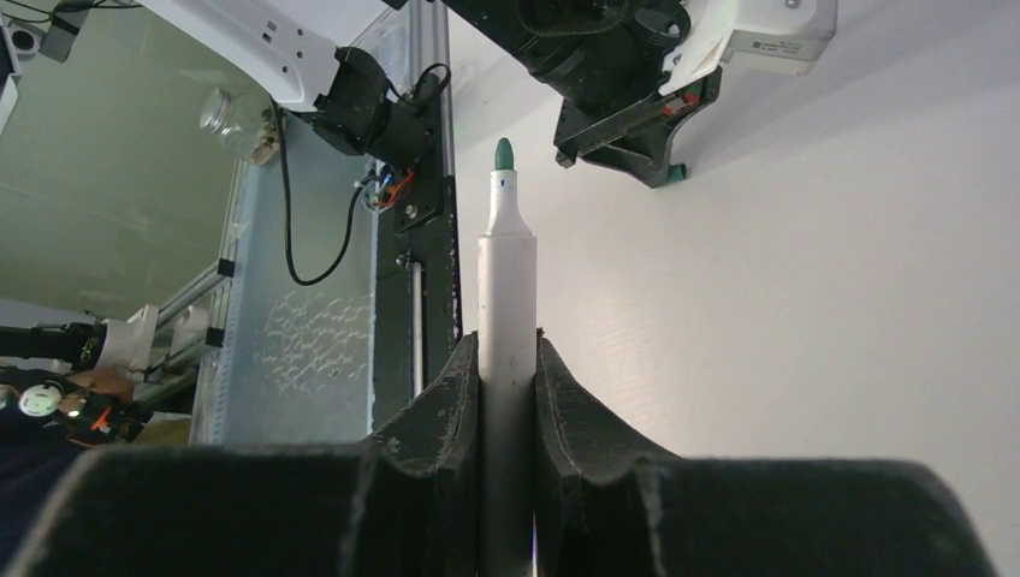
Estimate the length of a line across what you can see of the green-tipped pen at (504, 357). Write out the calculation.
Physical span ≈ 1.2 cm
Endpoints: (478, 357), (535, 357)
Span in pixels = 535 - 478 = 57 px
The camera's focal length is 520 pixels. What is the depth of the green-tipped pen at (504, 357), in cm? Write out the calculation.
Distance = focal length · physical span / span in pixels = 520 · 1.2 / 57 = 10.9 cm
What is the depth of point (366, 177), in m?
0.661
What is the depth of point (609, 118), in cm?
28.3
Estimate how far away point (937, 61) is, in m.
0.289
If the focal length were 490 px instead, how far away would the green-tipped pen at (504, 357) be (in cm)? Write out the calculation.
Distance = focal length · physical span / span in pixels = 490 · 1.2 / 57 = 10.3 cm
